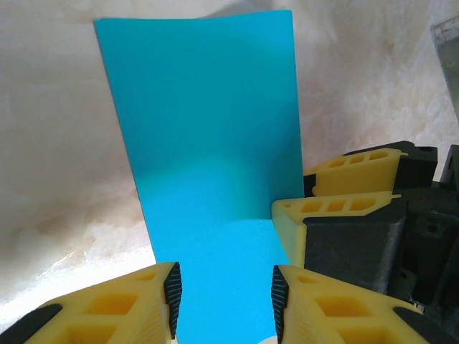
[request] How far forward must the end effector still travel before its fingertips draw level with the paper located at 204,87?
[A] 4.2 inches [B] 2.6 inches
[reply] [B]
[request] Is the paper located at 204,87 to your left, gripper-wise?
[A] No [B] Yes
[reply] [B]
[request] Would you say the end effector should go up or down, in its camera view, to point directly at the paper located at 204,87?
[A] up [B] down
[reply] [A]
